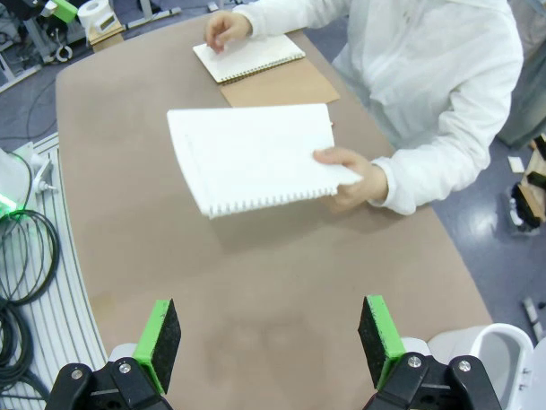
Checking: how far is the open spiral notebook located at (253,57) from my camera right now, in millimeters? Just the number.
656

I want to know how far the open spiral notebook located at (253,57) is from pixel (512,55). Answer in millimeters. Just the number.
518

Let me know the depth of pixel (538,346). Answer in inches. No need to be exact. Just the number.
12

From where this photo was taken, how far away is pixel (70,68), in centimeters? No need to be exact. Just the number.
64

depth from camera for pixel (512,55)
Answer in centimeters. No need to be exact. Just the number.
41

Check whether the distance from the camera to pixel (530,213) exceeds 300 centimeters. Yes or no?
no

